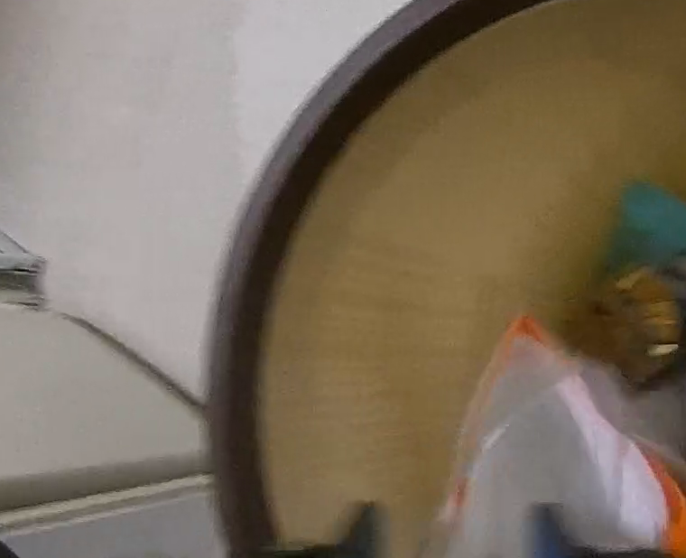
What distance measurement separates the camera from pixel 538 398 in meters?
0.127

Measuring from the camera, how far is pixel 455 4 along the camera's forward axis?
0.540 feet

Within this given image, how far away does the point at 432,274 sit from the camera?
0.240m

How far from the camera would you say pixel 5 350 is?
2.827ft

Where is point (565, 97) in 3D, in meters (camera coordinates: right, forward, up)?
(0.071, 0.207, 0.061)

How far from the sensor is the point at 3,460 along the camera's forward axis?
0.604m

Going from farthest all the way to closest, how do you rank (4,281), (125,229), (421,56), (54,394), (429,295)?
1. (4,281)
2. (125,229)
3. (54,394)
4. (429,295)
5. (421,56)

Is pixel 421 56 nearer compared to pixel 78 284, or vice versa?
pixel 421 56

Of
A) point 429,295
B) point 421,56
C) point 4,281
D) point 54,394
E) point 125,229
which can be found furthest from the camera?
point 4,281

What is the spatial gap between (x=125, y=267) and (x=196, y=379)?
0.839ft

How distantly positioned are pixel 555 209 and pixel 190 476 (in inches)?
24.69

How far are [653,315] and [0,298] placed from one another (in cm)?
118.2

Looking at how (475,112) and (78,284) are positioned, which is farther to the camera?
(78,284)

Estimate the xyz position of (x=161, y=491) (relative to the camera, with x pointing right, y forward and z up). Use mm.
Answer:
(-210, 711, -230)

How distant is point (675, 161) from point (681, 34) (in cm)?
8.9

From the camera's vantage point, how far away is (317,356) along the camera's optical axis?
207mm

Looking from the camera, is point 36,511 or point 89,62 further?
point 89,62

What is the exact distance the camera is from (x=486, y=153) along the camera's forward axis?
0.222 metres

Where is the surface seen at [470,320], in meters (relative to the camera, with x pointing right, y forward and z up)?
(0.050, 0.262, -0.016)

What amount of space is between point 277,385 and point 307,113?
78 mm

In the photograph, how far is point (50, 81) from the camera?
1316 millimetres

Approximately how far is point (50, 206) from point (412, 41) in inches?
48.90

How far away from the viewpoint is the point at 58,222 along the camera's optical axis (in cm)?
122.8
